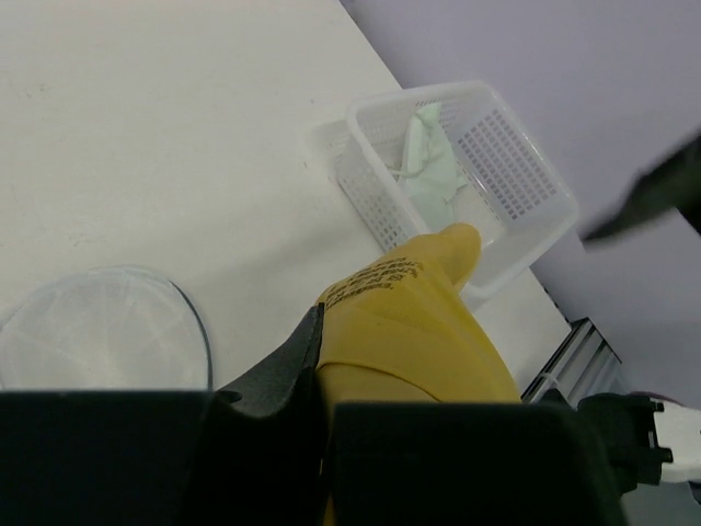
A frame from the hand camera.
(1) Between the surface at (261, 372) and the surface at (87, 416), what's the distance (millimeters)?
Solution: 58 mm.
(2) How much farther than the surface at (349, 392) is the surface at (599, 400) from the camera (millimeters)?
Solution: 367 mm.
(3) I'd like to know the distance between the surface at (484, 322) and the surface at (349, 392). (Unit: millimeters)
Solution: 543 mm.
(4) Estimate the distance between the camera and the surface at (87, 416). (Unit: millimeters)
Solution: 33 mm.
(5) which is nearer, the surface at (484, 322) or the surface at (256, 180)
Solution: The surface at (256, 180).
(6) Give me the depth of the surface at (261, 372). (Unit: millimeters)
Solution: 90 mm.
